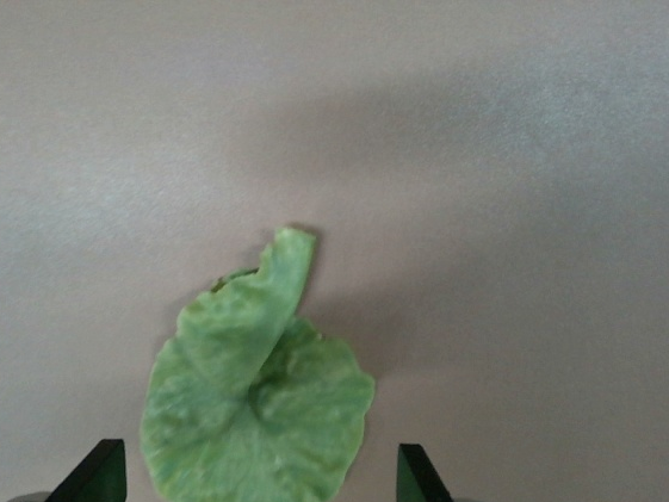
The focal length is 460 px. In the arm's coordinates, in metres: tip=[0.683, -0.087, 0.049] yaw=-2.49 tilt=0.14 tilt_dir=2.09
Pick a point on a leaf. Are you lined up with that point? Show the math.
Leaf: at (259, 402)
Going straight down, the gripper lands at: (270, 400)
Gap right in the picture ≈ -0.005 m
Gap up in the picture ≈ -0.001 m
Picture right, in the arm's axes = (cos(yaw), sin(yaw)) = (cos(-2.49), sin(-2.49)) = (-0.795, -0.606)
Picture up, in the arm's axes = (-sin(yaw), cos(yaw)) = (0.606, -0.795)
Move = gap right × picture right + gap up × picture up = -0.005 × (-0.795, -0.606) + (-0.001) × (0.606, -0.795) = (0.003, 0.004) m
New position = tip + move = (0.683, -0.087) + (0.003, 0.004) = (0.686, -0.083) m
Distance to move = √(0.003² + 0.004²) = 0.005 m
Lined up (within 0.02 m)? 0.005 < 0.02, so yes
